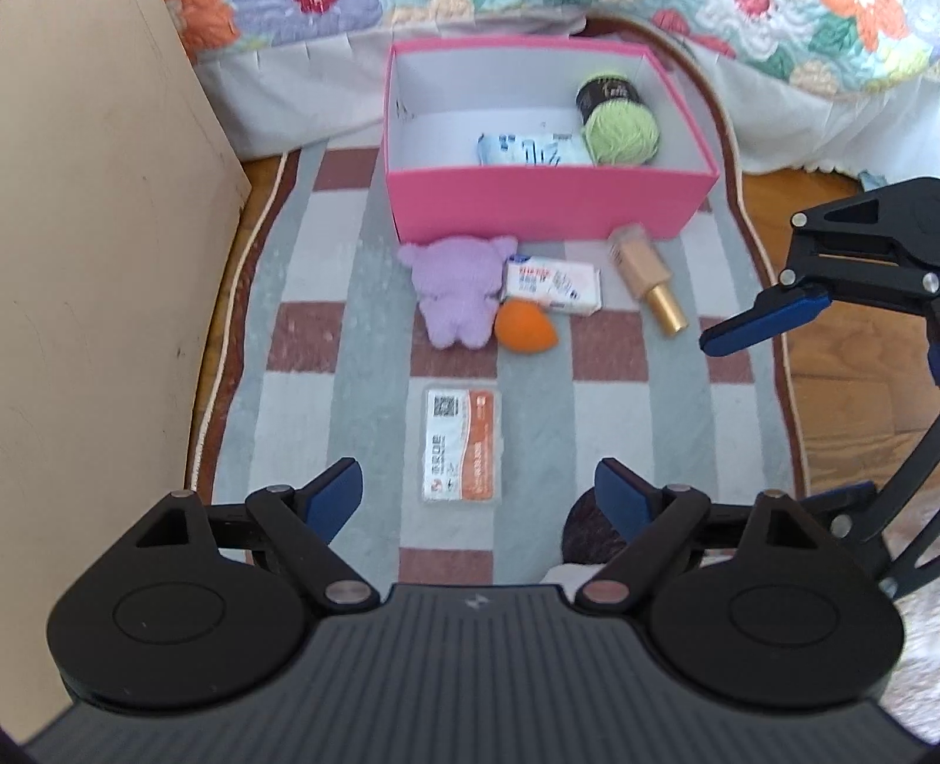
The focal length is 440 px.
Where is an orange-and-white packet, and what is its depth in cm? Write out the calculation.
Position in the image: (462, 417)
Endpoints: (460, 500), (462, 388)
Apparent span = √((462 - 460)² + (500 - 388)²) = 112 px
Real span ≈ 8.0 cm
Distance = focal length · real span / apparent span = 440 · 8.0 / 112 = 31.4 cm
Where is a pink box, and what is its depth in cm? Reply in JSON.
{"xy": [448, 91], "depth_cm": 42.8}
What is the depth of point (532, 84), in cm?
42.4
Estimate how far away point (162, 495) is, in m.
0.285
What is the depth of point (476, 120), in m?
0.455
